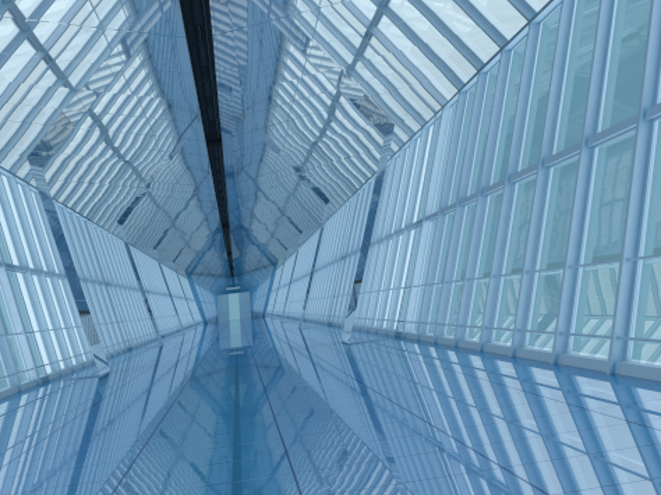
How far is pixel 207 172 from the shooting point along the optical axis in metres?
24.8

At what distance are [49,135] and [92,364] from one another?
545 cm

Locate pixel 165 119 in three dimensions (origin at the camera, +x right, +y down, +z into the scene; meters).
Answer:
(-2.44, -1.88, 17.96)

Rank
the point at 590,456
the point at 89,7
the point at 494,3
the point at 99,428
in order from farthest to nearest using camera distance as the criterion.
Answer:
the point at 494,3 > the point at 99,428 > the point at 89,7 > the point at 590,456

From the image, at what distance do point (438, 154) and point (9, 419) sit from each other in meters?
11.9

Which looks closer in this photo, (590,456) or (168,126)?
(590,456)

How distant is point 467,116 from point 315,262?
34.8 feet

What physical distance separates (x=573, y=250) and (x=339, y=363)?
6.14 meters

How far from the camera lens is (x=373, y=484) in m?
6.55

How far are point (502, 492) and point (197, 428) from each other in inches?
217

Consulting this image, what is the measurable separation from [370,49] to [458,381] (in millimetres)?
5036

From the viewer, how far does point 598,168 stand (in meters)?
28.1

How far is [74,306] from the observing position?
81.9 ft

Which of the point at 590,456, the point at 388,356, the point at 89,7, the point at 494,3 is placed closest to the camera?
the point at 590,456

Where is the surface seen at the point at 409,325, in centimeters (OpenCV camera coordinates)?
(159, 147, 2491)

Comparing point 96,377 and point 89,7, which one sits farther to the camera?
point 96,377

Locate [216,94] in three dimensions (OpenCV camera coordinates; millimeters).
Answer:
(-1558, -2048, 16377)

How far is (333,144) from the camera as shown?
1021 inches

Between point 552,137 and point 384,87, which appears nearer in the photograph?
point 552,137

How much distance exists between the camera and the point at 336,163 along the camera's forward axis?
101 feet

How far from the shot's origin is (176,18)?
11285 mm

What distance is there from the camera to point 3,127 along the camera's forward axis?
20.7 meters

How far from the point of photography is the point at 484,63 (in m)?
20.3
